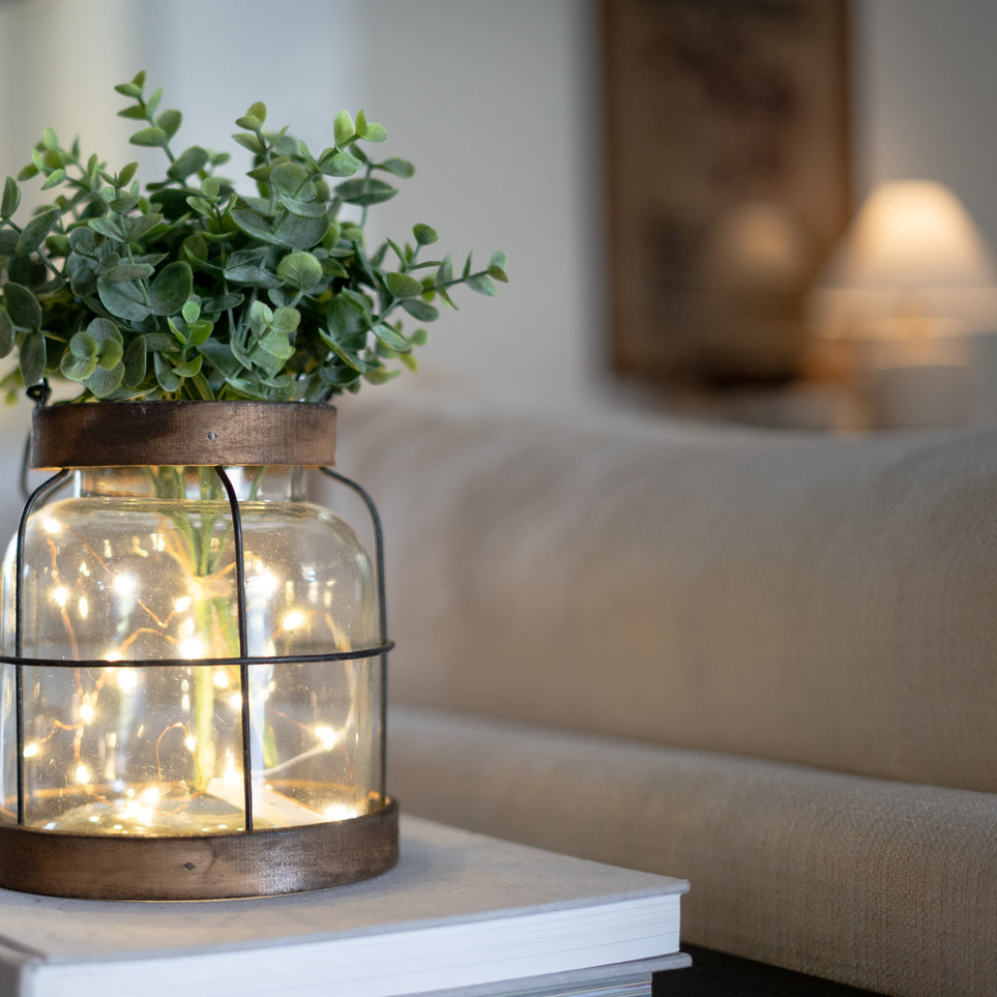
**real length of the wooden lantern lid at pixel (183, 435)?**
12.7 cm

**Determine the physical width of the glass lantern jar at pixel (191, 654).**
16.0 cm

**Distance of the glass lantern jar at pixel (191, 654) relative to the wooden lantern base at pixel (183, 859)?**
8.6 cm

